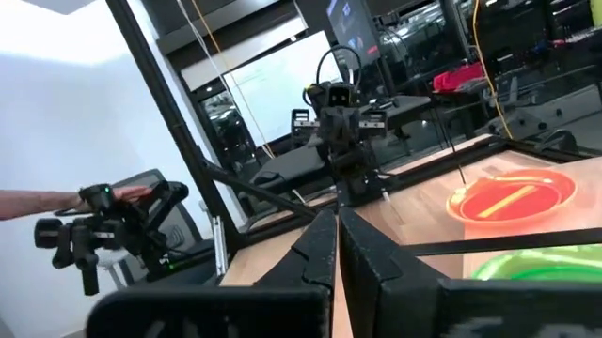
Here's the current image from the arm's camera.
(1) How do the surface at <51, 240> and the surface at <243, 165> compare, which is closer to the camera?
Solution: the surface at <51, 240>
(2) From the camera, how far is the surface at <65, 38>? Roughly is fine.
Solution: 9 ft
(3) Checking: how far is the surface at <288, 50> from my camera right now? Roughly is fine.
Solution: 12 ft
